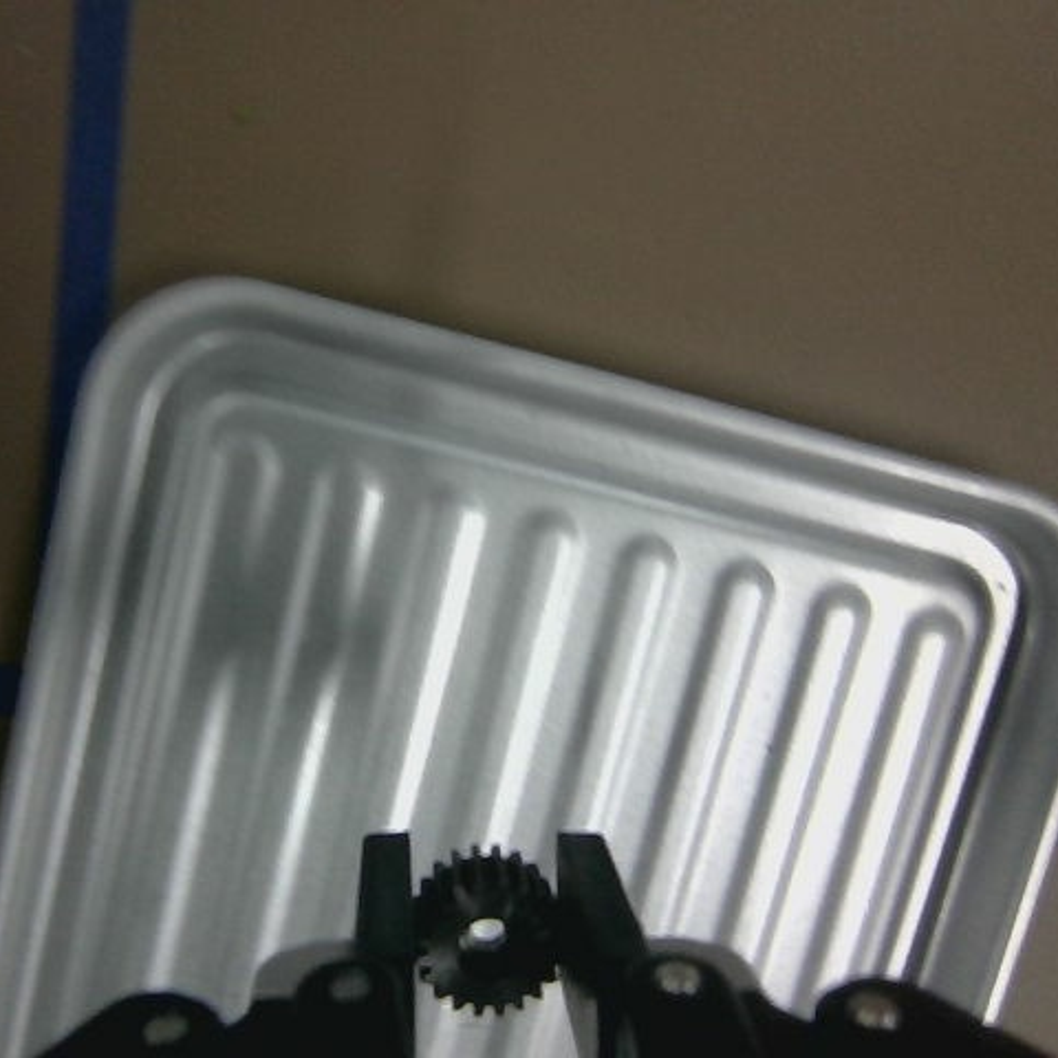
Edge to edge, the small black bearing gear spans 1.8 centimetres.
Of the tray and the small black bearing gear, the one nearer the lens is the small black bearing gear.
